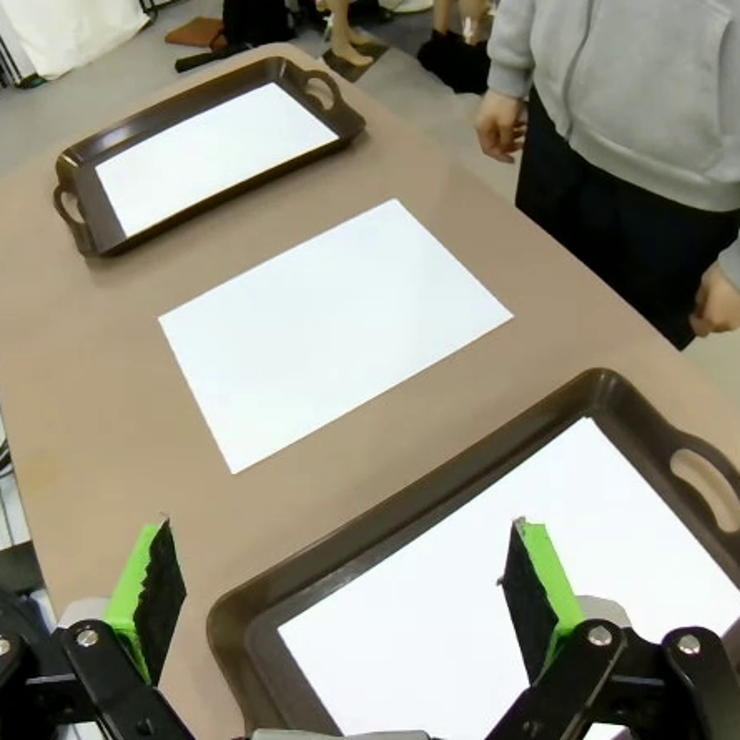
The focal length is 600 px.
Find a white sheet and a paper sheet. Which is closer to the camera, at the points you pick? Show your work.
White sheet: at (261, 128), depth ≈ 78.6 cm
Paper sheet: at (343, 316), depth ≈ 57.9 cm
Comparison: 57.9 < 78.6
Closer to the camera: paper sheet
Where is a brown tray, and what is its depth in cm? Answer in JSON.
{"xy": [276, 697], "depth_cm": 38.4}
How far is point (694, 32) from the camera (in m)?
0.43
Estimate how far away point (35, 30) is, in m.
2.90
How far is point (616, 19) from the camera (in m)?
0.48
